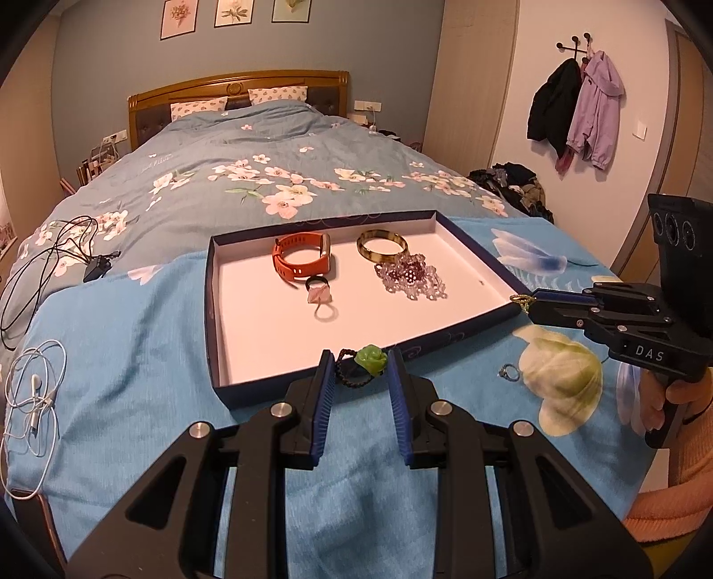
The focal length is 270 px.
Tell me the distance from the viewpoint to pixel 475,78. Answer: 158.8 centimeters.
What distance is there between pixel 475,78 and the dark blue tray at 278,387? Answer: 246.1 centimeters.
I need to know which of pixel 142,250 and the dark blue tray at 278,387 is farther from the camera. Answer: Pixel 142,250.
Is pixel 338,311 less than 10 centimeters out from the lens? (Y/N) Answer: N.
